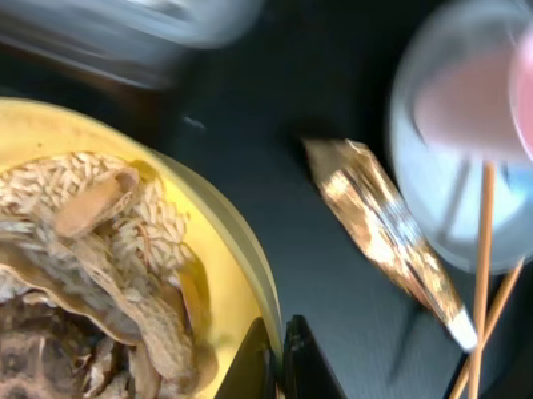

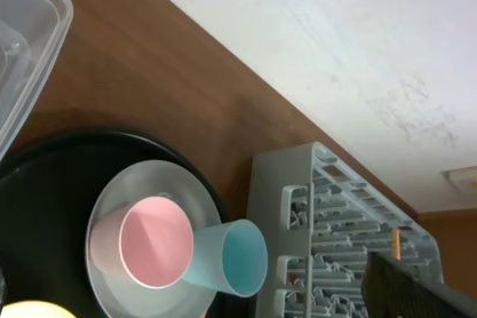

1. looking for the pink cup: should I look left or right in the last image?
left
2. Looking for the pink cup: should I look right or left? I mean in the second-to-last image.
right
